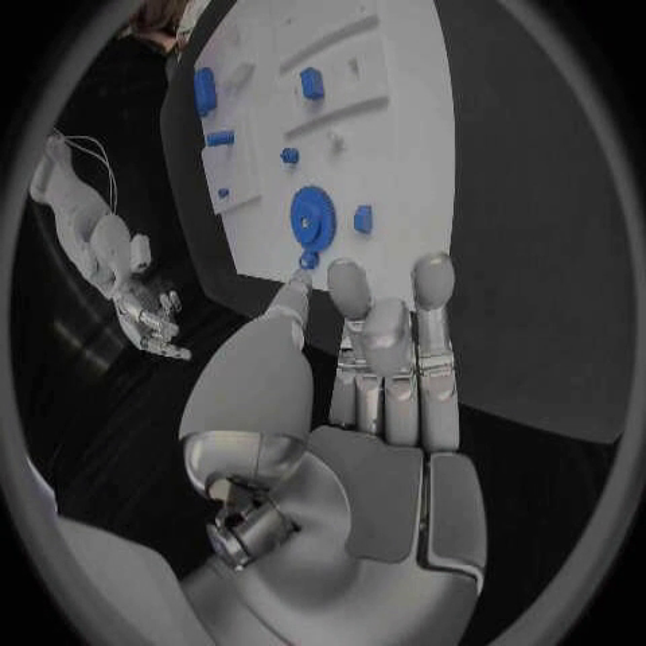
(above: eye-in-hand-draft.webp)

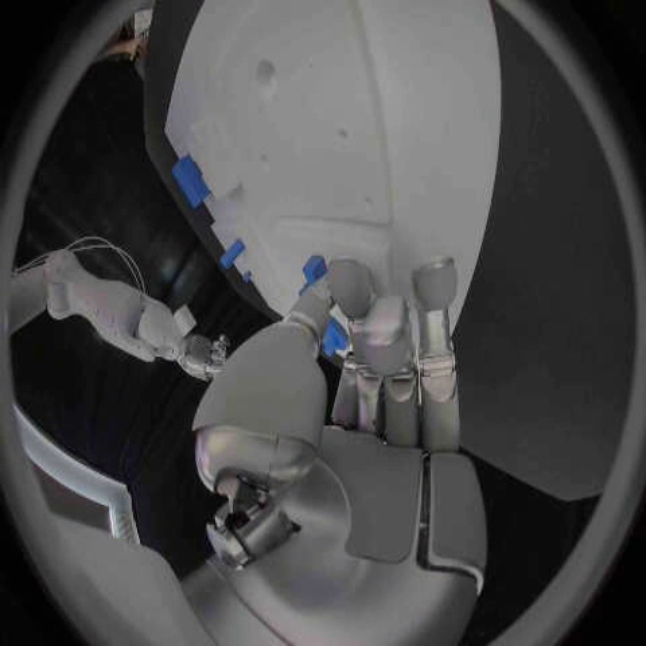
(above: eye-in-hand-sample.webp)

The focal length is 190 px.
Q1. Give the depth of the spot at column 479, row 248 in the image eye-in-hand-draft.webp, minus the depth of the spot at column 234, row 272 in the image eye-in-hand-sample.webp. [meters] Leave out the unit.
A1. -0.359

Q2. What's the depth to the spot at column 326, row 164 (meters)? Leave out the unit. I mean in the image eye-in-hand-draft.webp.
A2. 0.159

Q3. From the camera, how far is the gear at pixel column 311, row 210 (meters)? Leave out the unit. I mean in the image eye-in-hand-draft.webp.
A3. 0.172

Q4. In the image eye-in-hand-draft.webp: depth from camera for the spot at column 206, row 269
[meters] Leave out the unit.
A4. 0.482

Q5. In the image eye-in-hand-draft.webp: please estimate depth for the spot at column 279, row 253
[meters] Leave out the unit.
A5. 0.260

